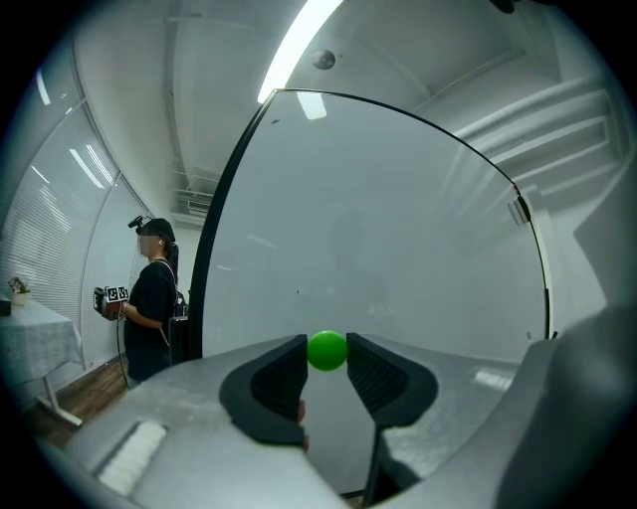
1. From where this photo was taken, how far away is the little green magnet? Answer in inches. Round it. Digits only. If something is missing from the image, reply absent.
4
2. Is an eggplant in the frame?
No.
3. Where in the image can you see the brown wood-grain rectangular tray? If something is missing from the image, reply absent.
absent
